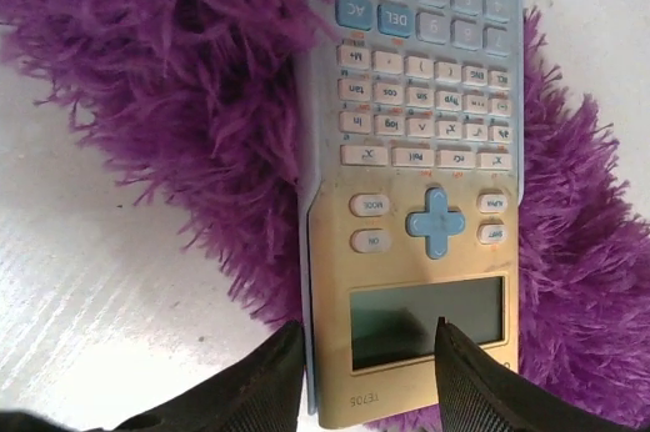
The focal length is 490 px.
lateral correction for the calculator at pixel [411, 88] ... Right.
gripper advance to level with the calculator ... 1.8 inches.
